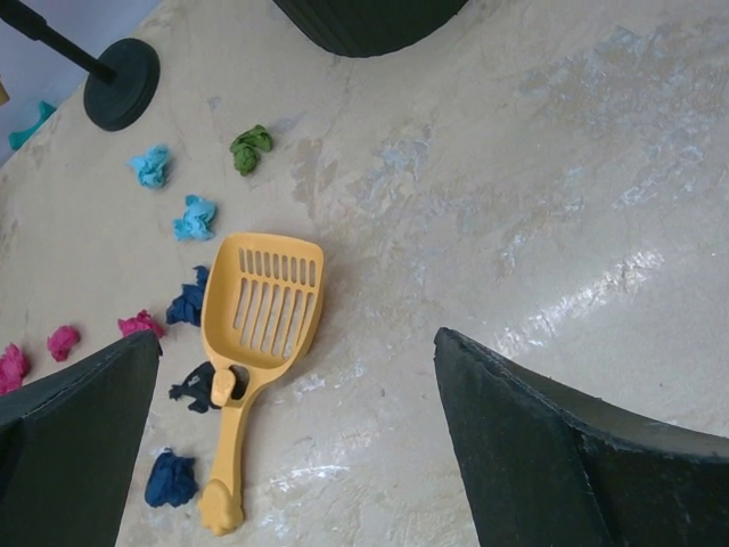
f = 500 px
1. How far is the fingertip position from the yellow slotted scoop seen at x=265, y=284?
27.6 cm
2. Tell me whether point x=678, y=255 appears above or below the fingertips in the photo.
above
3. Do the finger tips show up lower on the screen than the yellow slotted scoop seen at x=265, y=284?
yes
